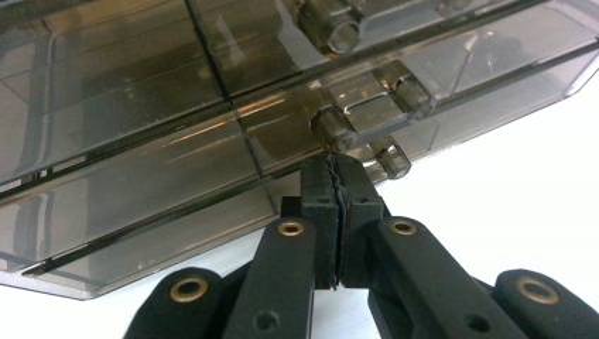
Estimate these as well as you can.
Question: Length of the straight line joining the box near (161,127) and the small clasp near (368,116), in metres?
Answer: 0.053 metres.

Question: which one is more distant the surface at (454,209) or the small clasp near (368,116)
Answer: The surface at (454,209).

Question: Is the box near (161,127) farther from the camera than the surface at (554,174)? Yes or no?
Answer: No.

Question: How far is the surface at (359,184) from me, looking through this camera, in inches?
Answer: 3.2 inches.

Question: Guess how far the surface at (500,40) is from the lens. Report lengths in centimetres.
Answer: 9.3 centimetres.

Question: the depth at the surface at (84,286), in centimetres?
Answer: 10.8 centimetres.

